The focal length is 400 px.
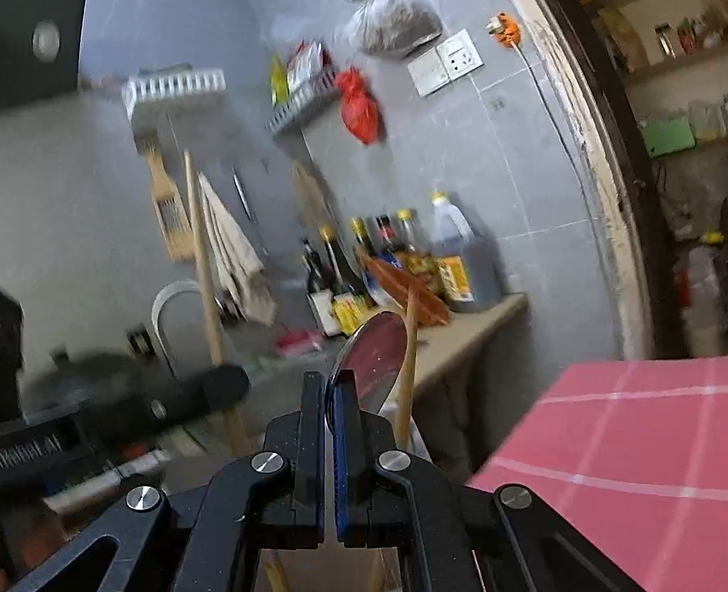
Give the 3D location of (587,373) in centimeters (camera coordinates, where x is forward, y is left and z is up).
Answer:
(40.3, -26.1, -9.1)

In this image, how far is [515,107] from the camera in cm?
65.7

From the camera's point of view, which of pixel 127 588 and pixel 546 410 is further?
pixel 546 410

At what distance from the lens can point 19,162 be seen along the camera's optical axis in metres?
0.624

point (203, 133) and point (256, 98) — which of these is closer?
point (203, 133)

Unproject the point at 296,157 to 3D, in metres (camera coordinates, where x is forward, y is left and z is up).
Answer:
(1.108, 0.194, 0.408)

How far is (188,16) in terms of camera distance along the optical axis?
907mm

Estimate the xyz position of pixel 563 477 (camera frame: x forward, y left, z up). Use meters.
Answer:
(0.275, -0.169, -0.149)

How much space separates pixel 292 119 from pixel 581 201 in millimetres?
748

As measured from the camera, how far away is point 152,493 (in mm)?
62

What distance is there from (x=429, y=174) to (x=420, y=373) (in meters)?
0.477

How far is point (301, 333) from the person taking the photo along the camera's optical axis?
102.2 centimetres

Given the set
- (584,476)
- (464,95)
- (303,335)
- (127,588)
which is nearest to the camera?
(127,588)

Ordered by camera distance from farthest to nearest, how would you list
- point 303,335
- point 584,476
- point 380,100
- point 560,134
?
point 303,335
point 380,100
point 560,134
point 584,476

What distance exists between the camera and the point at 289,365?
35.56 inches

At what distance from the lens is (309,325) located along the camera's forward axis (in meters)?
1.058

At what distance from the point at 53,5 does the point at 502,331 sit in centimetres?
115.3

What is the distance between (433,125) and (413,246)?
0.981ft

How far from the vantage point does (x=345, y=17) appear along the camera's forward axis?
32.70 inches

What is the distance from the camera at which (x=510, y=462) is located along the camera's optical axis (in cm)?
32.5

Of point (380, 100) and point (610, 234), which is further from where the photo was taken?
point (380, 100)

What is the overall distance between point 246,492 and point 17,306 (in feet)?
0.657

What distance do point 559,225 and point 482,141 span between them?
22.6cm
